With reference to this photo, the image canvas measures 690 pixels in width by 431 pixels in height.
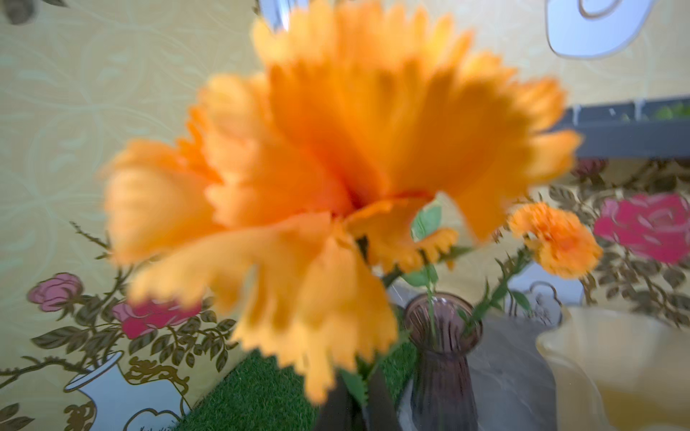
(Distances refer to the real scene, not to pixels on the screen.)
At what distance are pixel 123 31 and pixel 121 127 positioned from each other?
4.86 inches

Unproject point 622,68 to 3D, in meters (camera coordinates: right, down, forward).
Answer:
(0.371, -0.191, 0.333)

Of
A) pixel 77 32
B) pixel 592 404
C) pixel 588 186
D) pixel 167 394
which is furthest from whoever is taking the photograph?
pixel 167 394

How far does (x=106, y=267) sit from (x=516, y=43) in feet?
2.302

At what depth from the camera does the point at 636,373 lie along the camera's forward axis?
25.1cm

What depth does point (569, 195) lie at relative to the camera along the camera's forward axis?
416mm

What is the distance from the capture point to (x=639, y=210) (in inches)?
14.79

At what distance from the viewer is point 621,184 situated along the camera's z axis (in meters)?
0.376

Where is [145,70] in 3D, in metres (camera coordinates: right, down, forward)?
(-0.315, -0.206, 0.367)

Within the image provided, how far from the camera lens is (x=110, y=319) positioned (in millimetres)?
369

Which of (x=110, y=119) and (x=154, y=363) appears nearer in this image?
(x=110, y=119)

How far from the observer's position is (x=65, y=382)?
33.6 cm

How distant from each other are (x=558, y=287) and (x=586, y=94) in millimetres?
328

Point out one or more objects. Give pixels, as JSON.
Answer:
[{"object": "purple vase", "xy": [442, 358]}]

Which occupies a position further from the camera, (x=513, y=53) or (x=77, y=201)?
(x=513, y=53)

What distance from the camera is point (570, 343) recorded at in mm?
276

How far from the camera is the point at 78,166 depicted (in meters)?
0.324

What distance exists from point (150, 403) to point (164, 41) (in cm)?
56.8
